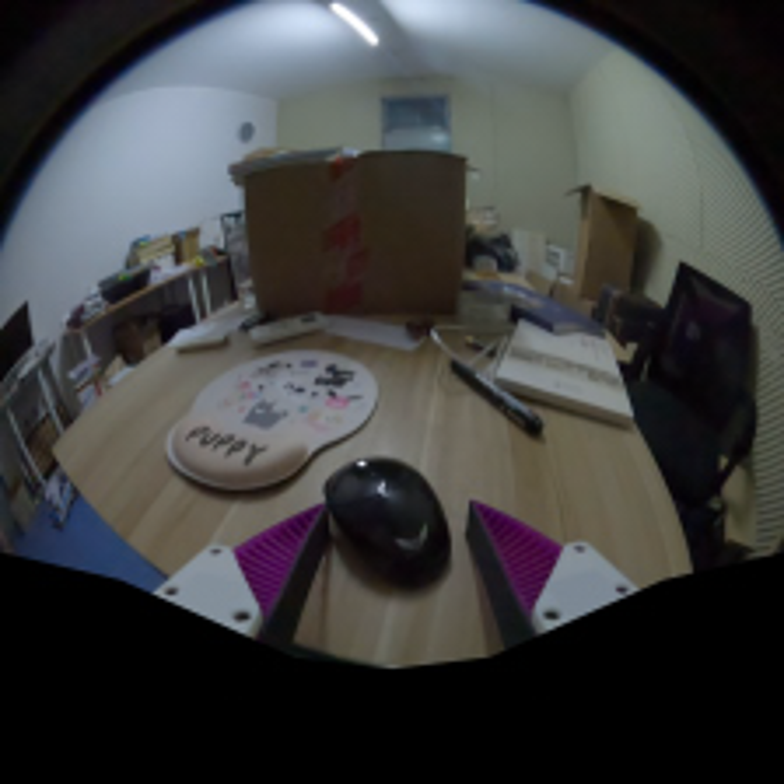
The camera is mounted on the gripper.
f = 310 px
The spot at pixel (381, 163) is 287mm above the tabletop.
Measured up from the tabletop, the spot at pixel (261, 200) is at 246mm.
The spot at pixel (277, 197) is 245mm above the tabletop.
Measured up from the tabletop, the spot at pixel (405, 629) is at 0mm.
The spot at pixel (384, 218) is 181mm above the tabletop.
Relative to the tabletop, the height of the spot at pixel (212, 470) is 17mm.
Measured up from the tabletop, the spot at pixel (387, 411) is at 0mm.
